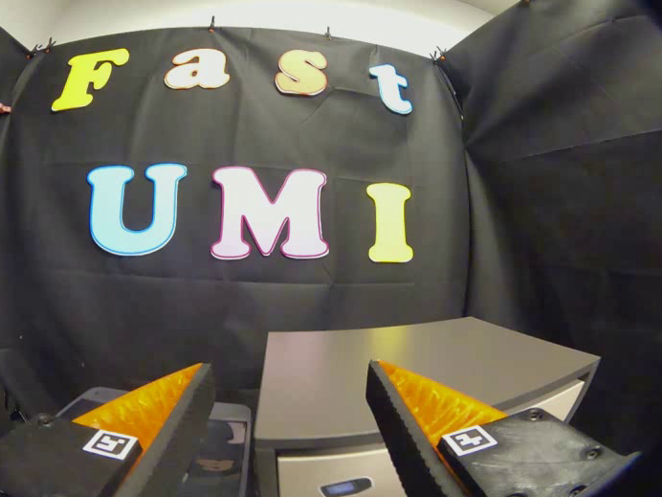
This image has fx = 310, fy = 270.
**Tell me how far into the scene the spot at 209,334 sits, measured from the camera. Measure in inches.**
33.1 inches

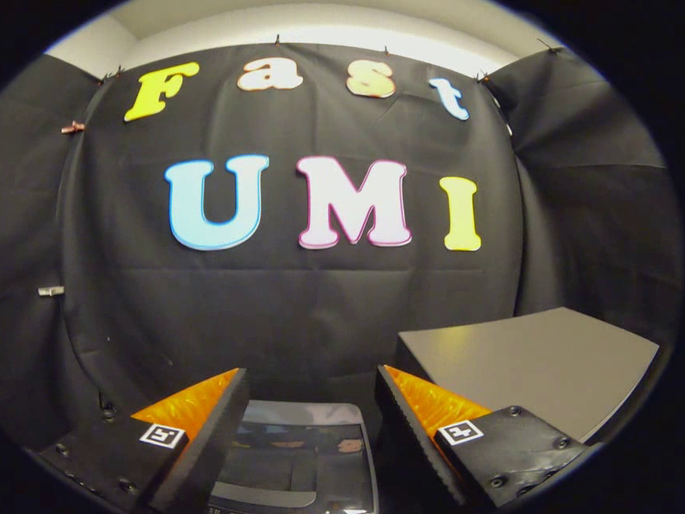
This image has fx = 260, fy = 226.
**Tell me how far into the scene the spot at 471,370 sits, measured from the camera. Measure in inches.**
9.4 inches

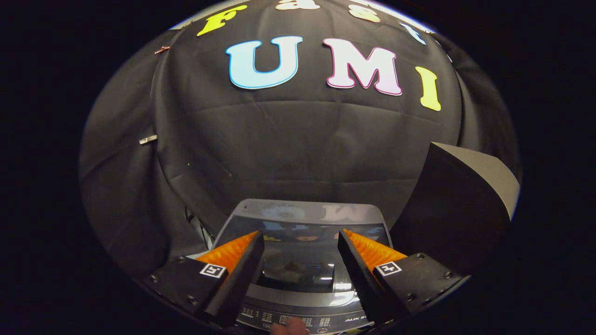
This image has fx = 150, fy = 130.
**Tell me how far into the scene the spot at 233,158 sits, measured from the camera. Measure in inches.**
24.8 inches

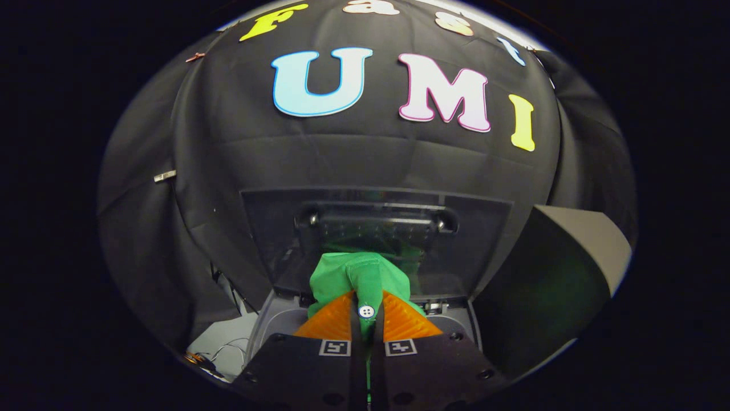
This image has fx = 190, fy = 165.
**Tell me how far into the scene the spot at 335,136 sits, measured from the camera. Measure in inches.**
19.8 inches

